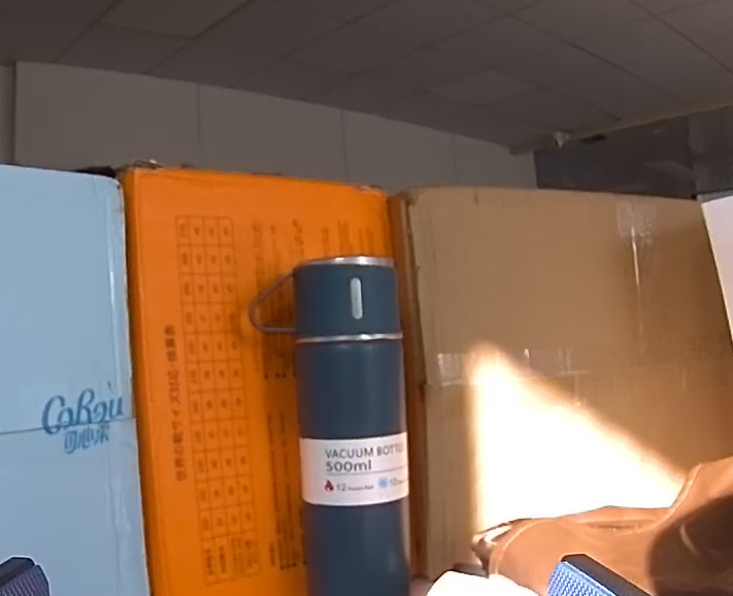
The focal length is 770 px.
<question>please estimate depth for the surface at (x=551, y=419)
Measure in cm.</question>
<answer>53.0</answer>
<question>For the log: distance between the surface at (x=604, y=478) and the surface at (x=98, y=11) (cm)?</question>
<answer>339.7</answer>
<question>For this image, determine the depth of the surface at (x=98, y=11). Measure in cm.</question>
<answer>325.7</answer>
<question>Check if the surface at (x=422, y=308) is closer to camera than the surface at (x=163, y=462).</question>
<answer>No.</answer>
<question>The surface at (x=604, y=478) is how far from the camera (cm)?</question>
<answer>54.1</answer>
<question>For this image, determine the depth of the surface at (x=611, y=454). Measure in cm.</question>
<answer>54.6</answer>
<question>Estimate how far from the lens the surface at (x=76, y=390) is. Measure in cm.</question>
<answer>37.4</answer>
